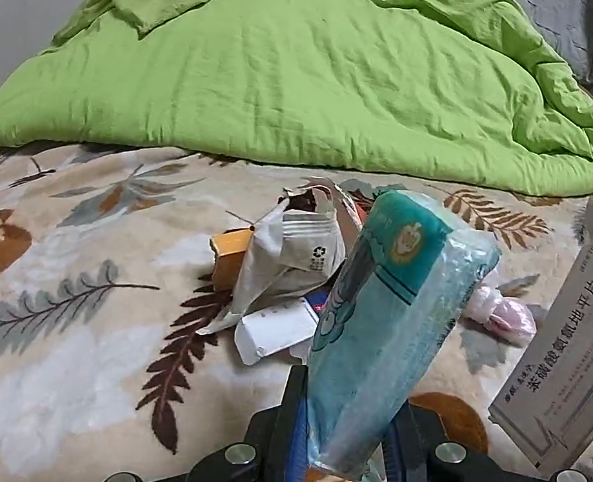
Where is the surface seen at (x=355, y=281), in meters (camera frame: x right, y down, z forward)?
(0.016, 0.011, 0.103)

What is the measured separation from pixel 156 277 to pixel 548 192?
22.72 inches

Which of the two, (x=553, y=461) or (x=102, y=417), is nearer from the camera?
(x=553, y=461)

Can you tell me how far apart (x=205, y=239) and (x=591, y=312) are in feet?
0.951

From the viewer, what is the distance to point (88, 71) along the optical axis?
1.590 feet

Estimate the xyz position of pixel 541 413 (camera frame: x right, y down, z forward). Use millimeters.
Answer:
(108, 77, 140)

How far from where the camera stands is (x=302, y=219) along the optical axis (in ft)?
0.629

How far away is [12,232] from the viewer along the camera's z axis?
0.319m

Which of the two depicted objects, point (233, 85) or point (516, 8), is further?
point (516, 8)

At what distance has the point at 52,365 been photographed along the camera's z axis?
20.6 cm

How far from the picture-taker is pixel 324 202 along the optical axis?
22.5cm

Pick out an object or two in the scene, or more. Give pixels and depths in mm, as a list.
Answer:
- white wrapper (290, 258): 205 mm
- green quilt (297, 64): 540 mm
- teal tissue pack (393, 316): 85 mm

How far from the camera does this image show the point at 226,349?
24.1cm

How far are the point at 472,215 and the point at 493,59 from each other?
0.400m

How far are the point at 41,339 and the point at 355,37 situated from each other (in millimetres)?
595

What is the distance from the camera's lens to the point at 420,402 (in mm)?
213

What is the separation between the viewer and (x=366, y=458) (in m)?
0.091

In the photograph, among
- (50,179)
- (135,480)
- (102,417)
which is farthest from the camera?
(50,179)
